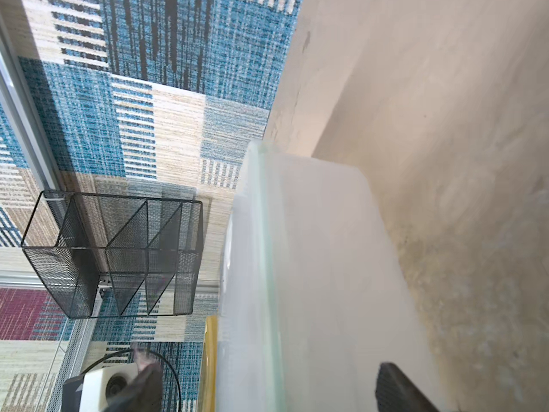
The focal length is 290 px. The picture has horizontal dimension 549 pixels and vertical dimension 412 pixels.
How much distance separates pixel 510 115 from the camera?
102 mm

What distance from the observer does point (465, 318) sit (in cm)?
10.9

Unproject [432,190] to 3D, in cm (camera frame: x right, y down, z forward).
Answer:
(7.1, -0.6, 13.0)

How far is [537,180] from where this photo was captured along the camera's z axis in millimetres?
91

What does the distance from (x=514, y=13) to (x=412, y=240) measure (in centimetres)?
8.8

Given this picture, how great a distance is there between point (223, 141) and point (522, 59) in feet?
1.62

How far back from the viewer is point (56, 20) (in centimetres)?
39.1

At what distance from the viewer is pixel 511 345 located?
0.09 m

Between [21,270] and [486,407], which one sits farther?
[21,270]

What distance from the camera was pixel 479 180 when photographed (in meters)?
0.11

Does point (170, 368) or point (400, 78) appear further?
point (170, 368)

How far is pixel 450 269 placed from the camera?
0.385ft

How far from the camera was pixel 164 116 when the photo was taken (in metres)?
0.51

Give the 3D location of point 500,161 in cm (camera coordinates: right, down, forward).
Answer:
(7.9, -1.4, 10.3)

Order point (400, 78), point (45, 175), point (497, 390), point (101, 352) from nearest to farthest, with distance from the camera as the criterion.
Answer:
point (497, 390) → point (400, 78) → point (45, 175) → point (101, 352)

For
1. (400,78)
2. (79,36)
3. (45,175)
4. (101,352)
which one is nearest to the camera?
(400,78)

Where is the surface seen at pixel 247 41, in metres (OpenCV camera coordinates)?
(-0.039, -0.222, 0.429)

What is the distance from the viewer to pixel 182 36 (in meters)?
0.42

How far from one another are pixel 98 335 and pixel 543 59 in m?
1.00

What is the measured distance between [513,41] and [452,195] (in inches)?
2.09

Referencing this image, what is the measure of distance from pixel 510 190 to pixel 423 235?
0.132ft

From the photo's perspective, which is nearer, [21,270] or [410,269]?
[410,269]

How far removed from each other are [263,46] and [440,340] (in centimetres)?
42.5
